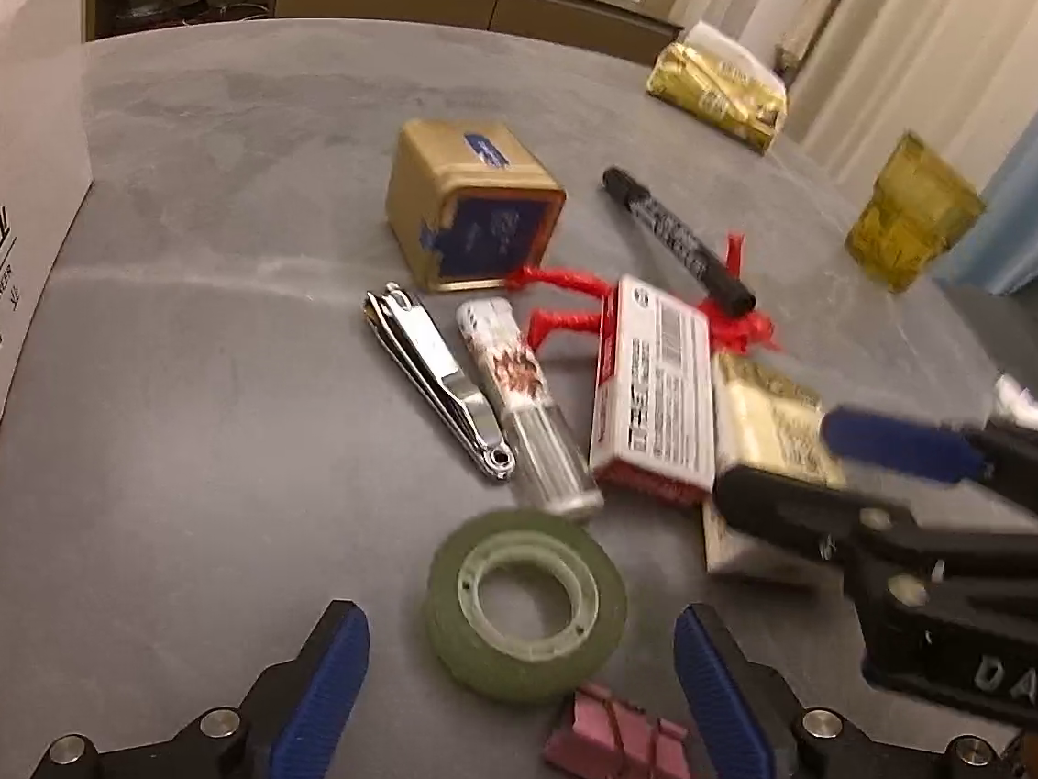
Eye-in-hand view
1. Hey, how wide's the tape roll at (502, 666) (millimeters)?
roughly 49 millimeters
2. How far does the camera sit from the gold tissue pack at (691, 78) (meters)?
Maybe 0.430 meters.
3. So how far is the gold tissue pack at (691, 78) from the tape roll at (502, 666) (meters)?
Around 0.542 meters.
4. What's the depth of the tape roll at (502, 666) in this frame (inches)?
Somewhere near 4.7 inches.
